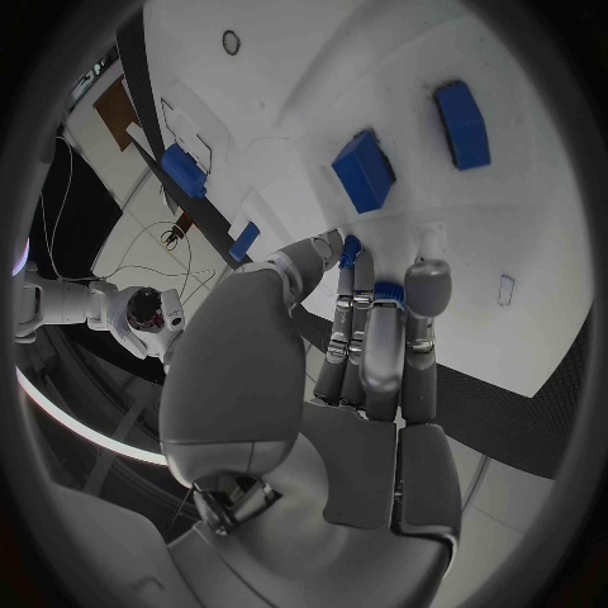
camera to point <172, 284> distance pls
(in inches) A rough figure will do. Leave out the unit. 50
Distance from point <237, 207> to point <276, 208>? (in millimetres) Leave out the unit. 87
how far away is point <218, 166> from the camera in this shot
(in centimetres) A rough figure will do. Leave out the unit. 15
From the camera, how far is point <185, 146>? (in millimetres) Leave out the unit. 125
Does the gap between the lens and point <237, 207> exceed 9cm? Yes
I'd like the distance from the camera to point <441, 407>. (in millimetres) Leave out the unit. 191
